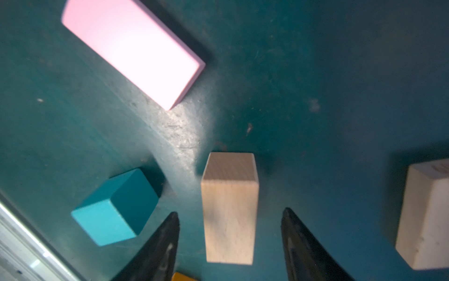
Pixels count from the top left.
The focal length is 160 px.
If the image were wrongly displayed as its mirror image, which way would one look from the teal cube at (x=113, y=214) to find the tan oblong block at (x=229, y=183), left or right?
left

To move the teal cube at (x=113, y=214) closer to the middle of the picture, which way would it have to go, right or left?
right

